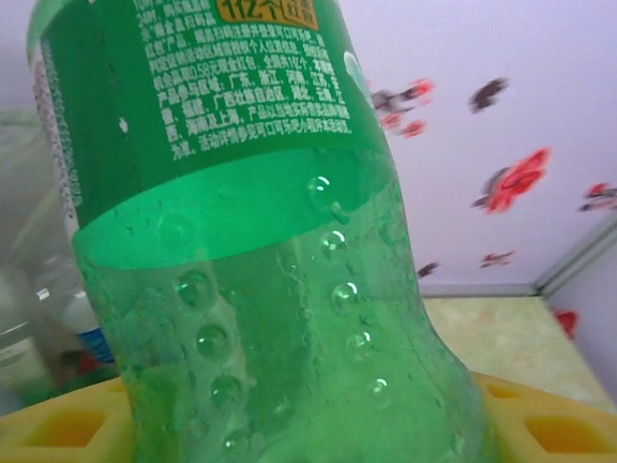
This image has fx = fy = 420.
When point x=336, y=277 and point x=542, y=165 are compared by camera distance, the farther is point x=542, y=165.
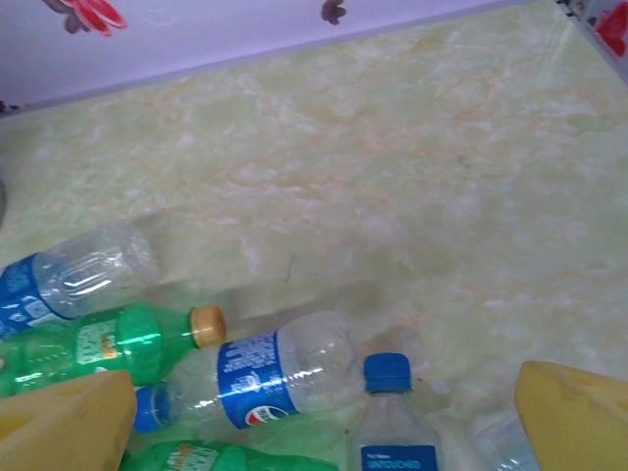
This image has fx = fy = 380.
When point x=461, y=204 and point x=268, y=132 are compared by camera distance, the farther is point x=268, y=132.
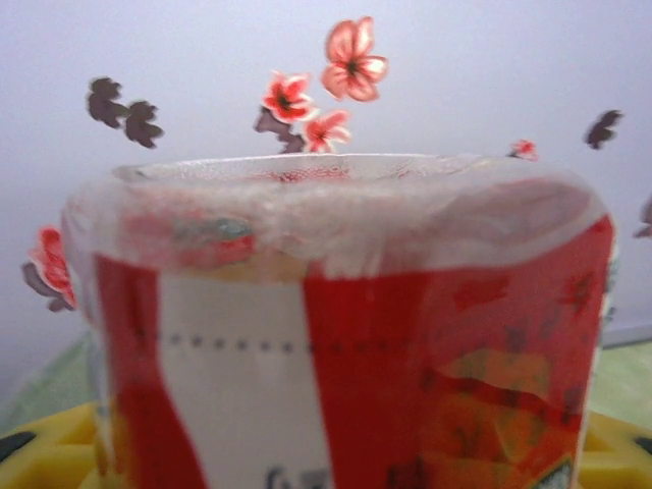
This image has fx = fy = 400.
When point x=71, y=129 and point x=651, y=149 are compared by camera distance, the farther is point x=651, y=149.
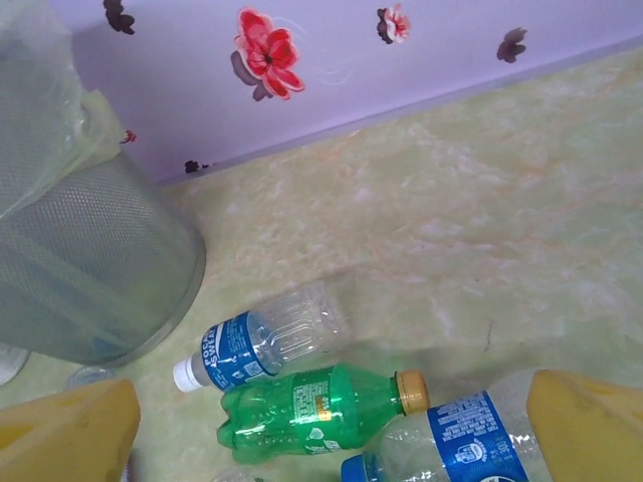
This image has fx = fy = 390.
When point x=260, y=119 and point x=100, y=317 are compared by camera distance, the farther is point x=260, y=119.
